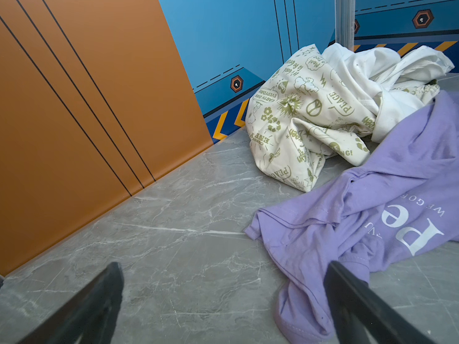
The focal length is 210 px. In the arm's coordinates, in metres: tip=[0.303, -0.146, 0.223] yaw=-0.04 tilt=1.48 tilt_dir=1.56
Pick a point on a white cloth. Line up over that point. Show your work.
White cloth: pixel (336, 97)
Spot straight below the gripper: below the picture
Error right in the picture ~ 0.186 m
Error up in the picture ~ 0.303 m
Picture right, in the arm's axes = (cos(yaw), sin(yaw)) = (cos(-0.04), sin(-0.04)) = (0.999, -0.040)
Picture up, in the arm's axes = (-sin(yaw), cos(yaw)) = (0.040, 0.999)
Move = error right * picture right + error up * picture up = 0.186 * (0.999, -0.040) + 0.303 * (0.040, 0.999) = (0.198, 0.295) m
Goal = tip + move = (0.303, -0.146) + (0.198, 0.295) = (0.501, 0.149) m
Length of the move = sqrt(0.198**2 + 0.295**2) = 0.355 m
Lined up already (within 0.02 m)? 0.355 >= 0.02, so no
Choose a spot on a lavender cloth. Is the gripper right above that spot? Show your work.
Lavender cloth: pixel (444, 175)
Spot straight below the gripper: below the picture
Error right in the picture ~ 0.276 m
Error up in the picture ~ 0.178 m
Picture right, in the arm's axes = (cos(yaw), sin(yaw)) = (cos(-0.04), sin(-0.04)) = (0.999, -0.040)
Picture up, in the arm's axes = (-sin(yaw), cos(yaw)) = (0.040, 0.999)
Move = error right * picture right + error up * picture up = 0.276 * (0.999, -0.040) + 0.178 * (0.040, 0.999) = (0.283, 0.167) m
Goal = tip + move = (0.303, -0.146) + (0.283, 0.167) = (0.586, 0.021) m
Length of the move = sqrt(0.283**2 + 0.167**2) = 0.329 m
Lined up (within 0.02 m)? 0.329 >= 0.02, so no
